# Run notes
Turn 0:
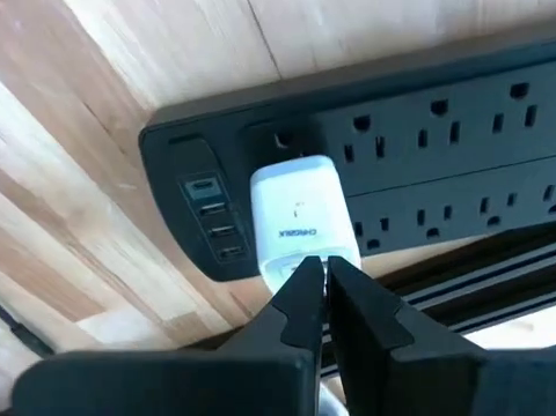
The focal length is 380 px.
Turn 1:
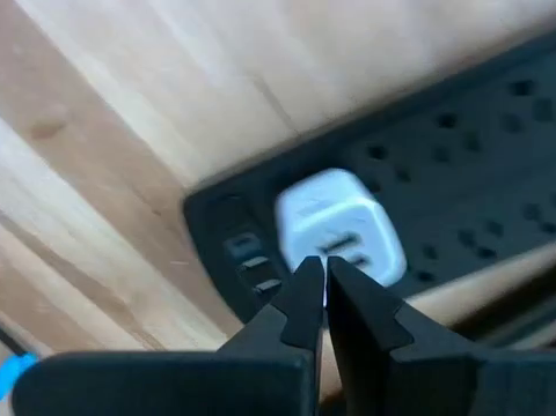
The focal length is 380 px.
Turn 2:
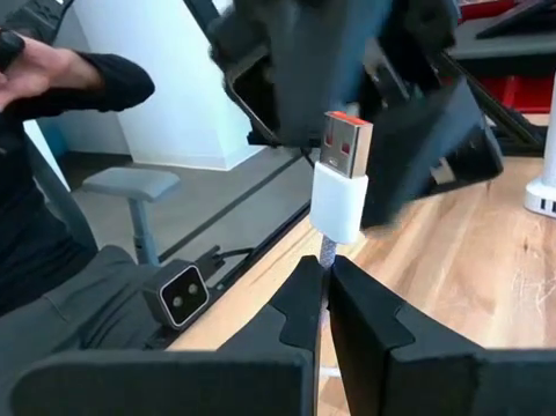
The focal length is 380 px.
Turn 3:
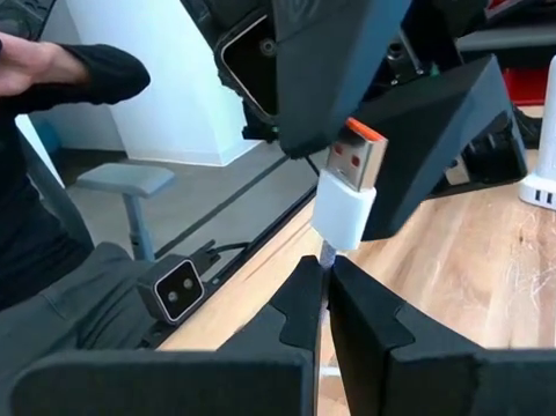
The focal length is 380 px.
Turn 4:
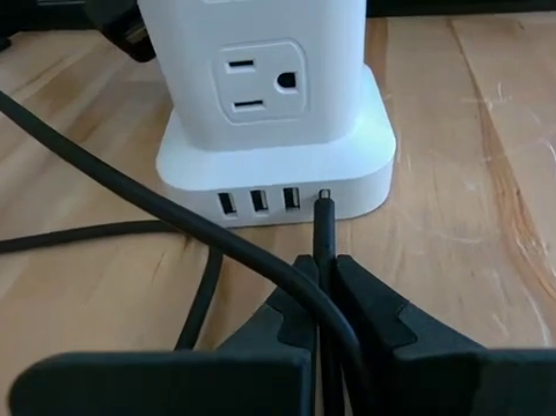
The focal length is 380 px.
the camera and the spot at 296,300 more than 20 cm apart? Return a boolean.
false
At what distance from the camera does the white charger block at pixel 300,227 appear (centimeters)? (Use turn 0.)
13.1 cm
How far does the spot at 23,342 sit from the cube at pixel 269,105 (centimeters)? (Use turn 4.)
10.2 cm
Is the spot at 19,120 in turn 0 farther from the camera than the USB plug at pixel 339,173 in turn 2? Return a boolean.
true
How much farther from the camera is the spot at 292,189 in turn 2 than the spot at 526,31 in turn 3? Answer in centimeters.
150.8 cm
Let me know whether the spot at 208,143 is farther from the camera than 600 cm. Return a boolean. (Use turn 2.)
false
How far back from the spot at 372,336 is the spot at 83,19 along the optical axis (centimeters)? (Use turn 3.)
271.8 cm
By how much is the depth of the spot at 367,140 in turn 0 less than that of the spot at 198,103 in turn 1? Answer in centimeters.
2.6 cm
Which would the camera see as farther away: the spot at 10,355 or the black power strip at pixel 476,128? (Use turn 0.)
the spot at 10,355
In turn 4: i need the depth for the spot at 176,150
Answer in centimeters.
13.2 cm
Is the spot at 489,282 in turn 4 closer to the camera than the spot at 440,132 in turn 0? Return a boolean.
true
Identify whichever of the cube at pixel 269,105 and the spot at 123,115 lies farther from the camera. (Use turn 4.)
the spot at 123,115
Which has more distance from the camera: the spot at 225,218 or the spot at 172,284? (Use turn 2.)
the spot at 225,218
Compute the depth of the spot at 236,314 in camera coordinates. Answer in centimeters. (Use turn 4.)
11.1 cm
